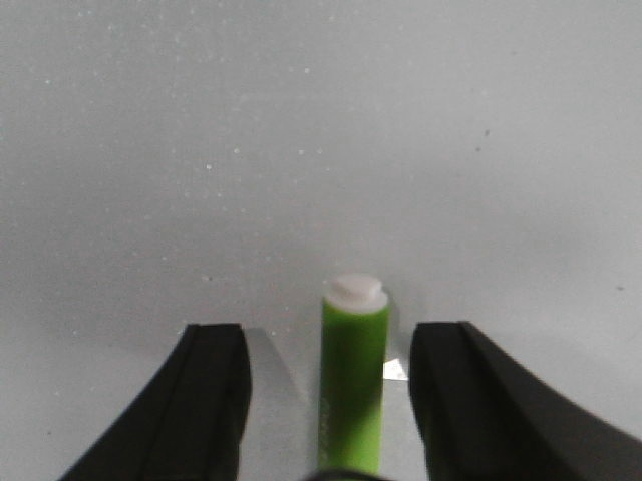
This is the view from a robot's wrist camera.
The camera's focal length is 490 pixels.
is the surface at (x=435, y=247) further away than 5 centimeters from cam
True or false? true
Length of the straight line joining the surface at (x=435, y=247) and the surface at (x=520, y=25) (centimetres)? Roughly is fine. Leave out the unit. 5
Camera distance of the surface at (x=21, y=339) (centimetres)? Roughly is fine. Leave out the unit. 13
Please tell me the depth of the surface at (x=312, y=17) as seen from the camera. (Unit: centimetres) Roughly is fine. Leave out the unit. 11
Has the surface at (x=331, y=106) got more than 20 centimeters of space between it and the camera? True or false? false
